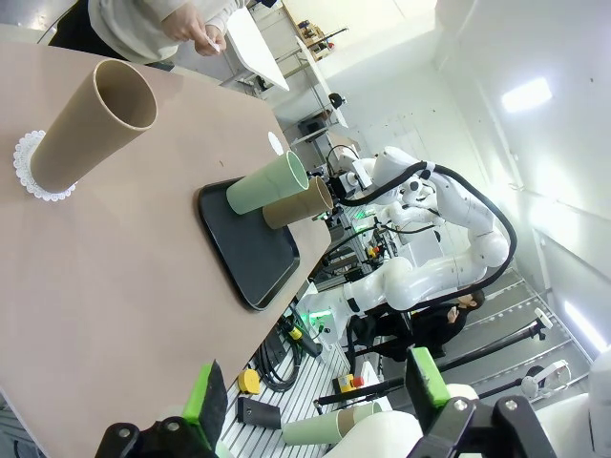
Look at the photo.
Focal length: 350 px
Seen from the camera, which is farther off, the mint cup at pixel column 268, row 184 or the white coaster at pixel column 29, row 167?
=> Looks like the mint cup.
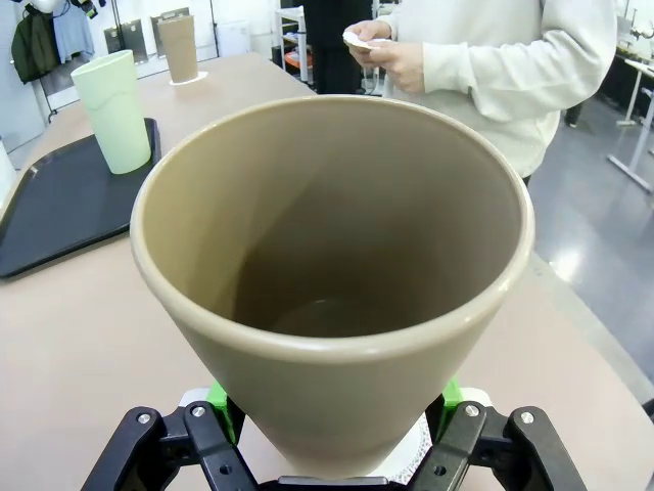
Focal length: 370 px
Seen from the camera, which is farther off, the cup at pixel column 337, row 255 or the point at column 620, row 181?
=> Looks like the point at column 620, row 181.
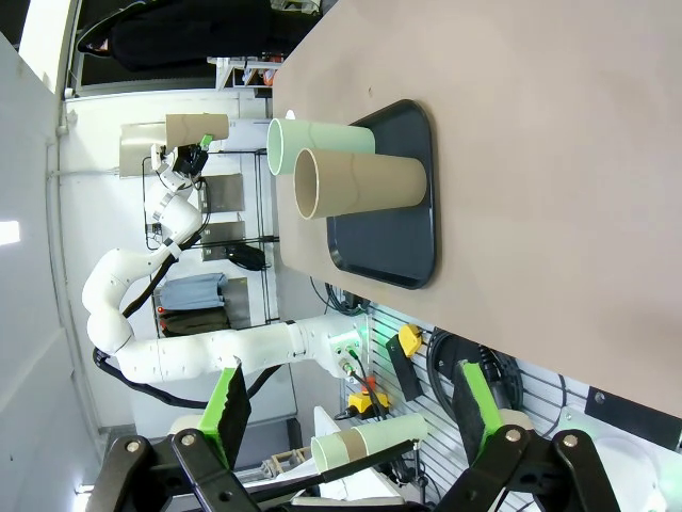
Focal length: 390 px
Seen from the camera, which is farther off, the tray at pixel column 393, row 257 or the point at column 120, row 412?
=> Looks like the point at column 120, row 412.
